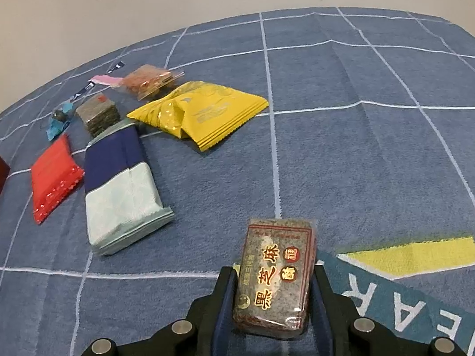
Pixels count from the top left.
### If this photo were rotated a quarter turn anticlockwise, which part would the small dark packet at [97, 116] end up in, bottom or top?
Bottom.

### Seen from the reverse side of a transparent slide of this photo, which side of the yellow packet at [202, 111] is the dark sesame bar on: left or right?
Left.

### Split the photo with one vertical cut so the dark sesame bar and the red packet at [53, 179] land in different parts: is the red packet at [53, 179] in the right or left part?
Left.

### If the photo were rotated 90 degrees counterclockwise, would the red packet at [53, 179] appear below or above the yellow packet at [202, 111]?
Below.

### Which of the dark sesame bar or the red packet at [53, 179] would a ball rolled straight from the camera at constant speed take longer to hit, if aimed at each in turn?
The red packet.

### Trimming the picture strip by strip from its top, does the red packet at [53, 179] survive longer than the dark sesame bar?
No.

